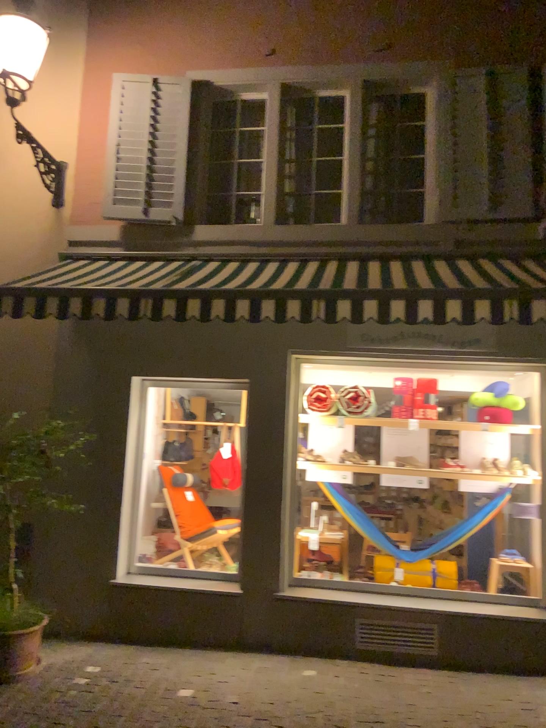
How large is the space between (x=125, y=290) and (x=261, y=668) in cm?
292

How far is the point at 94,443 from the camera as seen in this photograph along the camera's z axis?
194 inches

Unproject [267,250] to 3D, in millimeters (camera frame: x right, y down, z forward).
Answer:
(-37, -850, 4855)

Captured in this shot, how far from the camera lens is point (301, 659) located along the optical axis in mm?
4727

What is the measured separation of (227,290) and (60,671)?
2.92 metres

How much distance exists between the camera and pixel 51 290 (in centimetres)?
424

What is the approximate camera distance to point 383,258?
4.49 metres

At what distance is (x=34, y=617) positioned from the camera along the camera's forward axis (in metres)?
4.28

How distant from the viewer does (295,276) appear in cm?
428

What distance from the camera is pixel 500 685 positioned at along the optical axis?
4.30 m

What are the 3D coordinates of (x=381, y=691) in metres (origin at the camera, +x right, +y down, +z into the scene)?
(0.73, 2.23, 4.03)

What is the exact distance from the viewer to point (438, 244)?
4.76 meters

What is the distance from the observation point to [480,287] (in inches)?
153

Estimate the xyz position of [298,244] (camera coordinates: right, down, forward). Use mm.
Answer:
(220, -919, 4984)

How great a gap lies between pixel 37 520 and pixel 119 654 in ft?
3.89
